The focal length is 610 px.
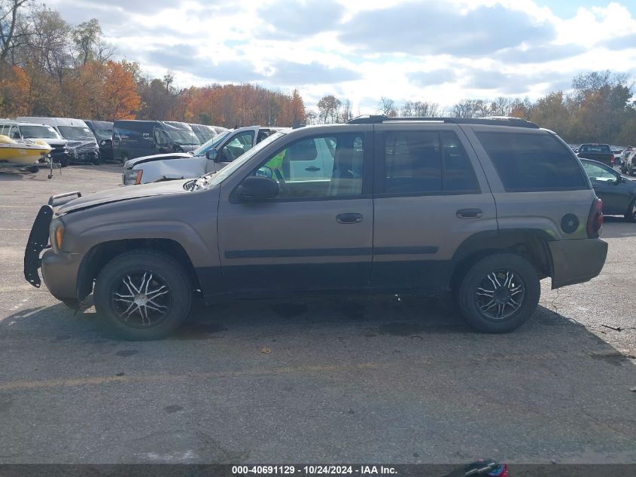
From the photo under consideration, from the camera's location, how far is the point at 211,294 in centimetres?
539

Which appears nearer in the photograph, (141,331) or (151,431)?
(151,431)

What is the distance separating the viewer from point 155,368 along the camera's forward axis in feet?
15.7

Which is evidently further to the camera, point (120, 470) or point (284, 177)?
point (284, 177)

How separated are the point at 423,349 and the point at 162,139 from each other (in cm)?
2266

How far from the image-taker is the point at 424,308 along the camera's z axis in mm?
6496

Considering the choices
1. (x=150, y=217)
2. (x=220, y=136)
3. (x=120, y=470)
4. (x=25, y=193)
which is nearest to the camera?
(x=120, y=470)

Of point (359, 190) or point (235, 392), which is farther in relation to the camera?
point (359, 190)

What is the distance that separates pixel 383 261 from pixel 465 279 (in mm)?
824

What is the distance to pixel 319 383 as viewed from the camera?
4535mm

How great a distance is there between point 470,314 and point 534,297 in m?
0.63

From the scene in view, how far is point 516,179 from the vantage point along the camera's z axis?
5.67m

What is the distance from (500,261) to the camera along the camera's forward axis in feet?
18.5

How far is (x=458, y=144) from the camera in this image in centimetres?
566

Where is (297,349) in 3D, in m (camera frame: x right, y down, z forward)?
(-0.18, 0.96, 5.24)

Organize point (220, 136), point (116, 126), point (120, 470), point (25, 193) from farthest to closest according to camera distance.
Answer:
point (116, 126) → point (25, 193) → point (220, 136) → point (120, 470)

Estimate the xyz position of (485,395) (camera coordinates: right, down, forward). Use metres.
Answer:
(1.20, 1.13, 4.37)

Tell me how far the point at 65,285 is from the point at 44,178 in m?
18.9

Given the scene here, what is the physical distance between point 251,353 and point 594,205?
3.46 metres

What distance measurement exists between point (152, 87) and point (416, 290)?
227 ft

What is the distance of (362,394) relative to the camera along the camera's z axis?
4352mm

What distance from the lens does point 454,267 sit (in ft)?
18.4

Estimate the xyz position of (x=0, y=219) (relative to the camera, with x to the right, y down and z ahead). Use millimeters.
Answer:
(-6169, -365, 11781)
